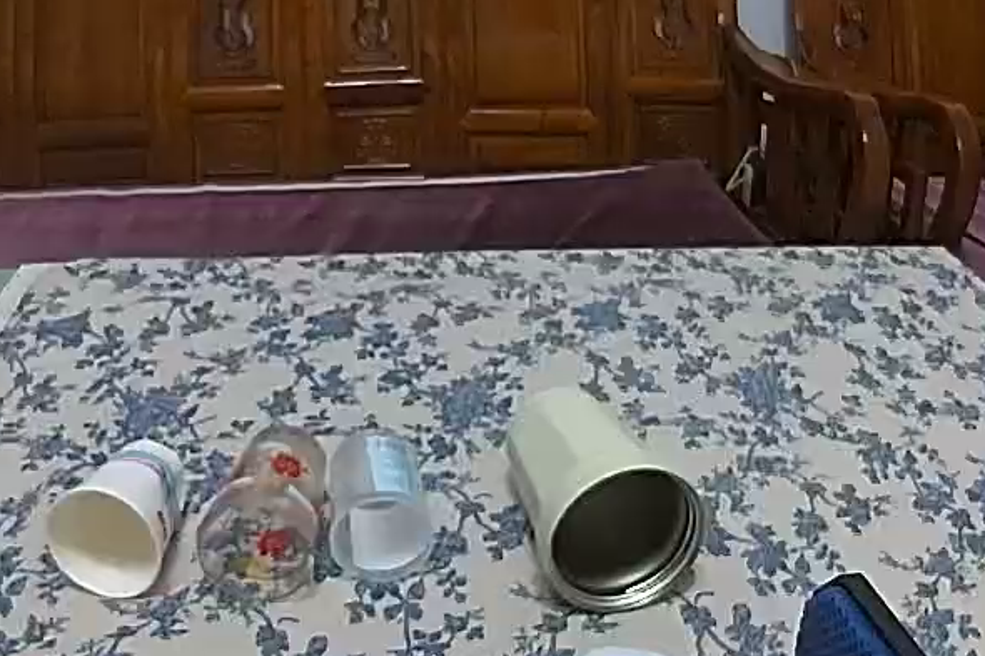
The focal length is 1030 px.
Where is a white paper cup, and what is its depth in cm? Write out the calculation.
Location: (117, 521)
Endpoints: (69, 490), (173, 542)
Apparent size = sqrt((173 - 69)^2 + (542 - 490)^2) = 116 px
Real size ≈ 6.5 cm
Depth = focal length * real size / apparent size = 1030 * 6.5 / 116 = 57.7 cm
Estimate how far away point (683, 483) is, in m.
0.52
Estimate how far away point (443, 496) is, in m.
0.65
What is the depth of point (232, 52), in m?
1.62
